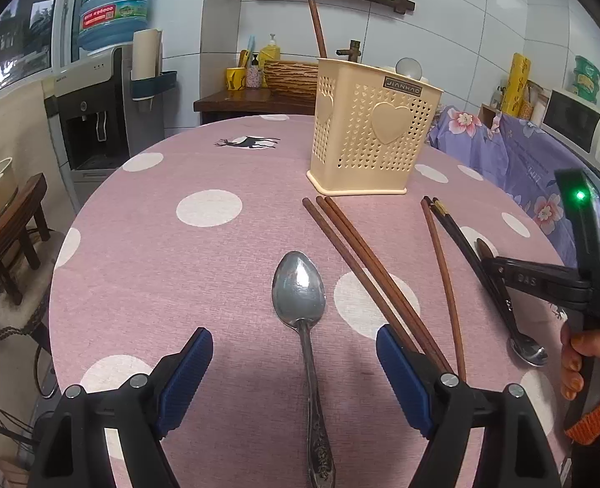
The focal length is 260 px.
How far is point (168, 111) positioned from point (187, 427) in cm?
103.5

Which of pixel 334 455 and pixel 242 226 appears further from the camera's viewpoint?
pixel 242 226

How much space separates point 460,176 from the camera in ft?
1.48

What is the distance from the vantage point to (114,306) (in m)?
0.15

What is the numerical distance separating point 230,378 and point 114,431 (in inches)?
3.31

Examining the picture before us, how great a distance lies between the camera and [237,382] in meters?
0.13

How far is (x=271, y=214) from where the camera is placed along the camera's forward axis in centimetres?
25.4

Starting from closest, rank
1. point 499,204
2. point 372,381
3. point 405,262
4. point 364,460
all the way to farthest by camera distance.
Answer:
1. point 364,460
2. point 372,381
3. point 405,262
4. point 499,204

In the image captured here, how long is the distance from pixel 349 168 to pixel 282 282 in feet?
0.56

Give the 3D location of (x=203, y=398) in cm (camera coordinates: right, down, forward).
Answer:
(-5.4, 8.6, 11.7)

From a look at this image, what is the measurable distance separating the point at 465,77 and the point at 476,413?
4.847 ft

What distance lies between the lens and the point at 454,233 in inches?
10.39

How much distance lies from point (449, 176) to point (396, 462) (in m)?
0.48

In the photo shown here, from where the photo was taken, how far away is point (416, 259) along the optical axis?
0.748 feet

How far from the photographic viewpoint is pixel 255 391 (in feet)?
0.41

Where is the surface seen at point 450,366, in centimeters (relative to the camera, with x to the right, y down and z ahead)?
(10.9, 8.5, 14.4)

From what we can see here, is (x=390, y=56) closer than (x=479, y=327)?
No

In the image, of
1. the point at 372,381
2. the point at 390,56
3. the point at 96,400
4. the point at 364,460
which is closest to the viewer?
the point at 96,400

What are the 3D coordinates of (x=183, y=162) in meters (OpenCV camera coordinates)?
(-0.169, -0.122, 0.334)

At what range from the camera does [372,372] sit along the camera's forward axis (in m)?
0.14

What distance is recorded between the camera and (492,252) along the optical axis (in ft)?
0.85

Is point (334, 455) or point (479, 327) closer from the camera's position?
point (334, 455)

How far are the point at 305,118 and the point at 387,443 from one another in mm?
626
